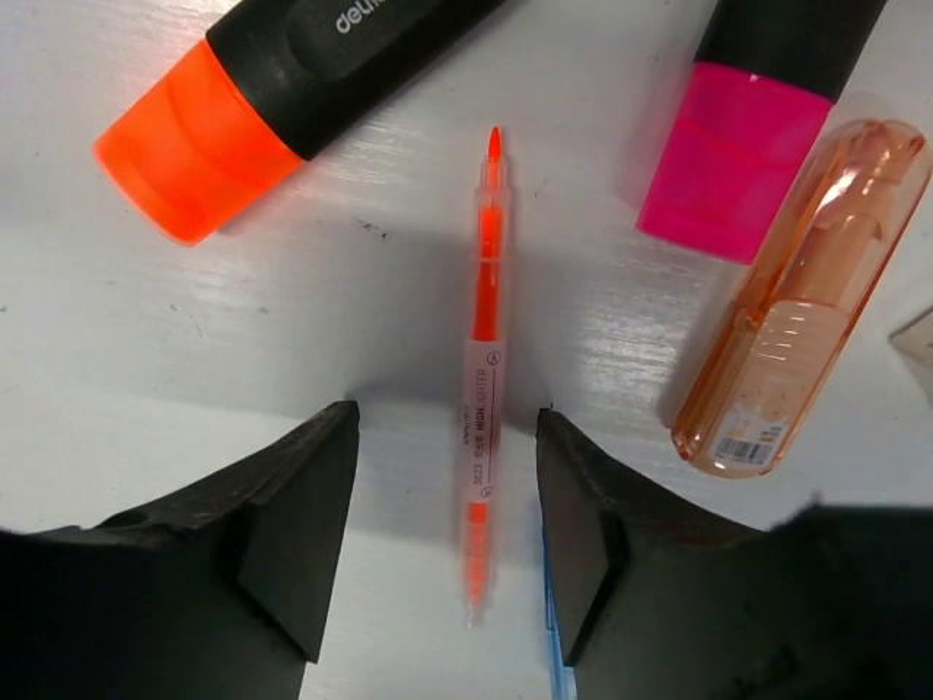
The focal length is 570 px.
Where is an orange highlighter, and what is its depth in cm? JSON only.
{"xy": [484, 353], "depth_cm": 13.9}
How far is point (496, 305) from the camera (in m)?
0.132
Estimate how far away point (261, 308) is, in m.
0.137
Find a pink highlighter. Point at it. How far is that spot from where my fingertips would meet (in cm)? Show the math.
Where the fingertips would meet: at (443, 419), depth ≈ 14.9 cm
Pink highlighter: at (776, 59), depth ≈ 9.7 cm
Ahead = object depth - fingertip depth = 9.7 - 14.9 = -5.2 cm
Right of the fingertips ≈ 5.9 cm
Down from the fingertips ≈ -6.7 cm
Distance = √(ahead² + right² + down²) = √((-5.2)² + 5.9² + (-6.7)²) = 10.3 cm
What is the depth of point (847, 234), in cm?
11.5
